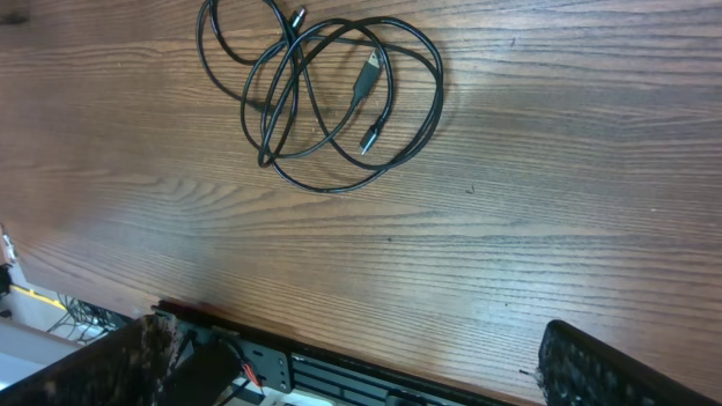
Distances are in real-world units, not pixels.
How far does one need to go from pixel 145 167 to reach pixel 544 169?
0.467 metres

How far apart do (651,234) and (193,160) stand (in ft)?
1.502

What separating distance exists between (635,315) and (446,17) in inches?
11.27

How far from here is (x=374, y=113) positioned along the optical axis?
0.338m

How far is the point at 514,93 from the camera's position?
287 millimetres

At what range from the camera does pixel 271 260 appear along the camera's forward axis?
45.3cm

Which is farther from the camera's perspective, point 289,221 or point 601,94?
point 289,221

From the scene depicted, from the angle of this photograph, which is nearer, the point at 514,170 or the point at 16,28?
the point at 514,170

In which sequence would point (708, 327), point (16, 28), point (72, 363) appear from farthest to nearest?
1. point (16, 28)
2. point (708, 327)
3. point (72, 363)

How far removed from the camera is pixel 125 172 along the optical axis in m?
0.506

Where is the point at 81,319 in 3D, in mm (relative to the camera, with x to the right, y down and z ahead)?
(-1847, 773, 2458)

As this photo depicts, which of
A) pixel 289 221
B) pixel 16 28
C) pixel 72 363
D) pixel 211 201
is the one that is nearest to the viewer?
pixel 72 363

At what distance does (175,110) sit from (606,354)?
0.465 meters

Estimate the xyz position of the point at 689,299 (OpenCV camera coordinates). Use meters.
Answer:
(0.253, 0.074, 0.288)

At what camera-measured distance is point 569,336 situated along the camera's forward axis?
3.31 inches

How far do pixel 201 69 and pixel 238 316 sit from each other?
32.0cm

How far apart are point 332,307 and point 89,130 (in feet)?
1.342

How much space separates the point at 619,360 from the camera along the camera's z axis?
0.071m

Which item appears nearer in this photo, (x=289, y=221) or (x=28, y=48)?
(x=289, y=221)

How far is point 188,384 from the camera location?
1.381 ft

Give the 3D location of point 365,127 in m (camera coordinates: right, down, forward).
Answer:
(0.004, -0.069, 0.346)

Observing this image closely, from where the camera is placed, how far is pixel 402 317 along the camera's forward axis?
403 millimetres

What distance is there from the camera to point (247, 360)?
494 mm
